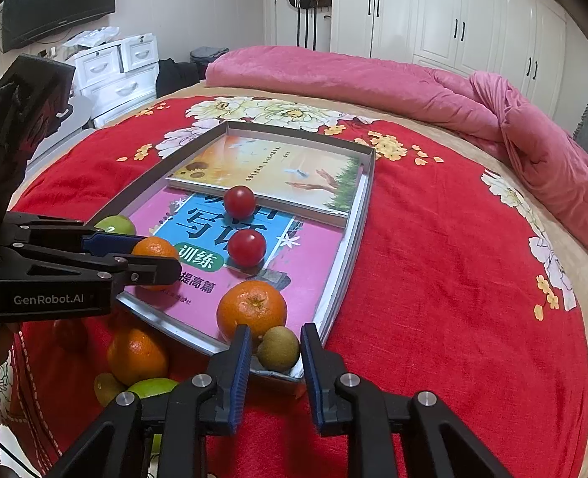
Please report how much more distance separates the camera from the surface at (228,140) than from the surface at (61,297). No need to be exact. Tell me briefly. I'd say 28 centimeters.
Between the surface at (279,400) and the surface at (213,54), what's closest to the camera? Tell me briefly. It's the surface at (279,400).
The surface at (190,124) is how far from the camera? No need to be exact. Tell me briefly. 40 centimeters, roughly.
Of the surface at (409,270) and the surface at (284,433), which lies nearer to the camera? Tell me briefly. Closer: the surface at (284,433)
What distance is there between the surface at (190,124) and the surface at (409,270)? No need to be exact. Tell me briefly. Best guess: 42 centimeters.
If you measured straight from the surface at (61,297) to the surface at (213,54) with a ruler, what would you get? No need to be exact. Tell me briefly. The distance is about 237 centimeters.
